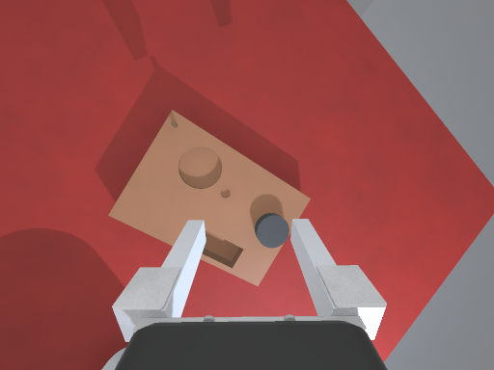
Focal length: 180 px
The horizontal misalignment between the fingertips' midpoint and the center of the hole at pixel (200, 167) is 7.0 cm.
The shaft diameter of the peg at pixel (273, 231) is 4.2 cm.
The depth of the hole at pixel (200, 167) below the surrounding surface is 0.7 cm.
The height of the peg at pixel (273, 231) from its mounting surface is 1.3 cm.
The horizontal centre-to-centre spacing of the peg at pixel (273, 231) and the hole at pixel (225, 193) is 7.6 cm.
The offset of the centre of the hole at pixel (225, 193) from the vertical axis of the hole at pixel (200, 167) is 4.3 cm.
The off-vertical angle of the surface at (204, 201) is 90 degrees.
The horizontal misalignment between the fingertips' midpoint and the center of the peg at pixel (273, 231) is 5.0 cm.
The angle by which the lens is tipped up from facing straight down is 12 degrees.
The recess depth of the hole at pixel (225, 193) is 0.4 cm.
